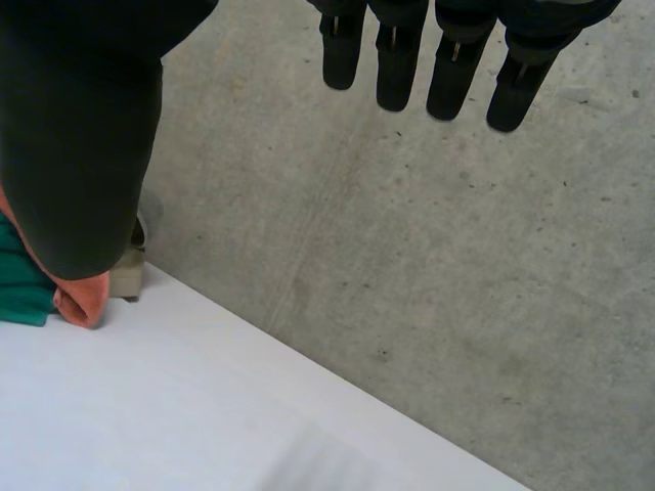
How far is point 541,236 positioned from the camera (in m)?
0.614

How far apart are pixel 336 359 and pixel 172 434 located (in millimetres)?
357

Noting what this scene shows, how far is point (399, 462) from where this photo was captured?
0.538 metres

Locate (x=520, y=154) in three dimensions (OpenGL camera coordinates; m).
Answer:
(0.304, 0.135, -0.621)

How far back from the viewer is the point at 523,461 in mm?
627

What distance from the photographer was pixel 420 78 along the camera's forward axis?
66.7 cm

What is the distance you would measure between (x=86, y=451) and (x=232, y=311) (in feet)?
1.444

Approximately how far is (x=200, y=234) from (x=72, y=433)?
48.5cm

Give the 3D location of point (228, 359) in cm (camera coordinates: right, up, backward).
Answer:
(-14.4, -17.7, -60.8)

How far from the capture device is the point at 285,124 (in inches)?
29.40

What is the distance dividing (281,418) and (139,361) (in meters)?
0.195

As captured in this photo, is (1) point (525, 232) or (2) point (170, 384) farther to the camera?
(1) point (525, 232)

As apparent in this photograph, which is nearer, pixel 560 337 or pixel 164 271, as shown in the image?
pixel 560 337

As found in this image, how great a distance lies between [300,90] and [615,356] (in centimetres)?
66.5

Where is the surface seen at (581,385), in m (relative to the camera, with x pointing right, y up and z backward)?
(0.387, -0.215, -0.599)

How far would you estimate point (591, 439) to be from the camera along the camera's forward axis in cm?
59.6

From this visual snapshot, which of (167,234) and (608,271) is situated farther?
(167,234)

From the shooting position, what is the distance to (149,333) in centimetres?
57.9

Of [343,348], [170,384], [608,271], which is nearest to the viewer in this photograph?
[170,384]

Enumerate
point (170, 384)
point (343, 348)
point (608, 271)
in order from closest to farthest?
point (170, 384)
point (608, 271)
point (343, 348)

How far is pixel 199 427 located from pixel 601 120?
68.1 cm

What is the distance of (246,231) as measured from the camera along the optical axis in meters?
0.777

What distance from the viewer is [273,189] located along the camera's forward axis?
2.482ft
